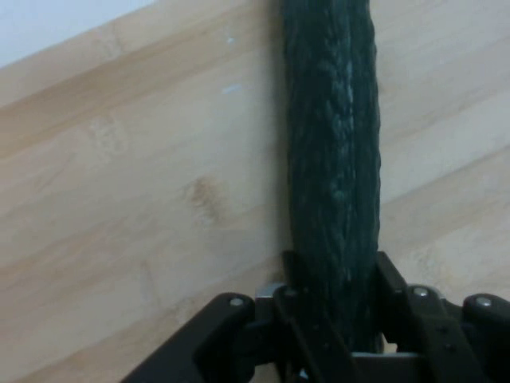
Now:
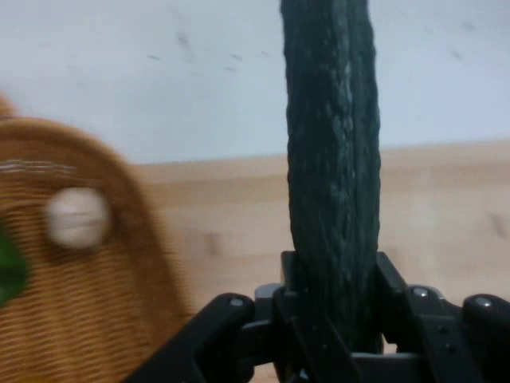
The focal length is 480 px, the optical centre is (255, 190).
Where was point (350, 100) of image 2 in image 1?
moved
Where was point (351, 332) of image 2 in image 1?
moved
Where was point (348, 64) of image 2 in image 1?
moved
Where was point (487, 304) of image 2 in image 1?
on the gripper
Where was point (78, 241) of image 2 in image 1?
out of view
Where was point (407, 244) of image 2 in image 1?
[230, 188]
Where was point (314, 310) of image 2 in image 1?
on the gripper
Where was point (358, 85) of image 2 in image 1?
moved
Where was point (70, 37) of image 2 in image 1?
out of view
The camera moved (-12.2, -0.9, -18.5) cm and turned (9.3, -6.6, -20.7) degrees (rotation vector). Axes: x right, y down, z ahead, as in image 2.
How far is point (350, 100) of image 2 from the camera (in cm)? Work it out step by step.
Same point in image 1: it moved, so can't triangulate
Depth by eye: about 14.4 cm
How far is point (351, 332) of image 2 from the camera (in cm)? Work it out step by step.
Same point in image 1: it moved, so can't triangulate
Depth by eye: about 15.0 cm
